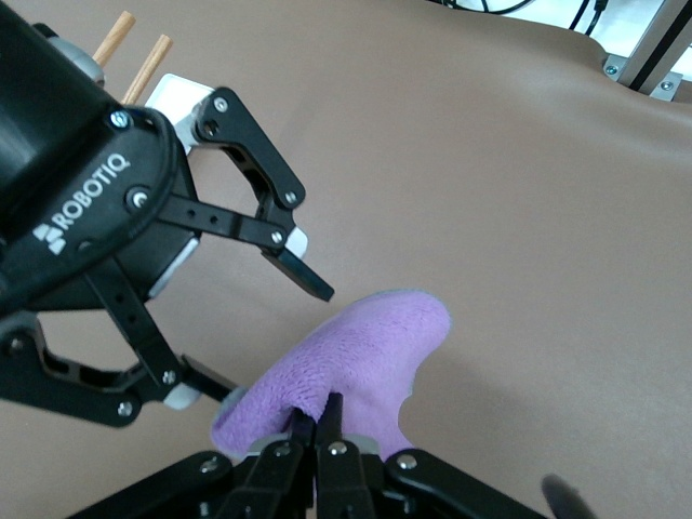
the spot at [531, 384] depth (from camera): 16.7 in
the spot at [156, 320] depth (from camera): 20.9 in
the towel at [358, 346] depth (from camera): 6.4 in
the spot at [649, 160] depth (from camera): 17.9 in
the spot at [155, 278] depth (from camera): 6.1 in
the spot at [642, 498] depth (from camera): 15.0 in
